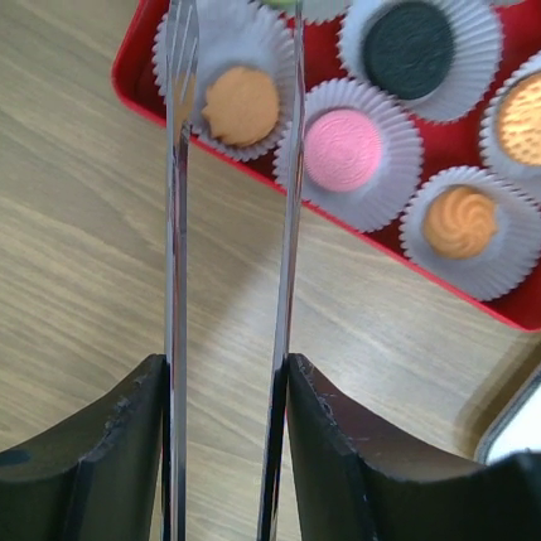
Which direction, left or right, would the round orange cookie located at (460, 227) need to go to end up on the other side of the pink cookie located at (343, 151) as seen by the camera?
left

If this picture were rotated 180 degrees, would the round orange cookie located at (460, 227) end up to the left or right of the pink cookie located at (343, 151)?
left

